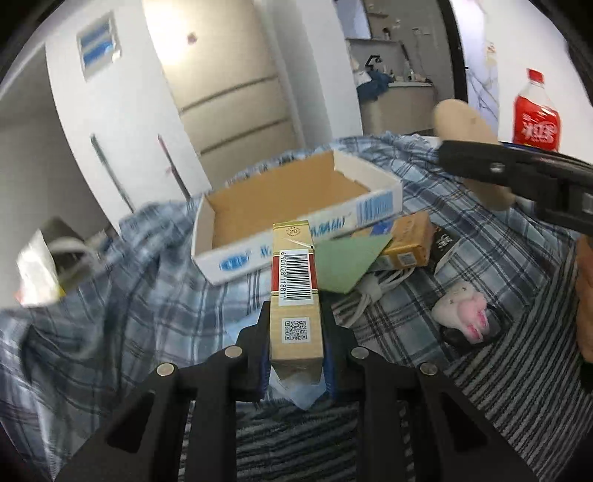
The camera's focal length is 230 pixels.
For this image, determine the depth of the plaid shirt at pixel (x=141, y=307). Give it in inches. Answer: 9.2
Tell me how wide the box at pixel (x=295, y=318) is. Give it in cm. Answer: 2.1
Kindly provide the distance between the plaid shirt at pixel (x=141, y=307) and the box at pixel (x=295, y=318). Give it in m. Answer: 0.246
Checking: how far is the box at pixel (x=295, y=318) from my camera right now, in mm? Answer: 92
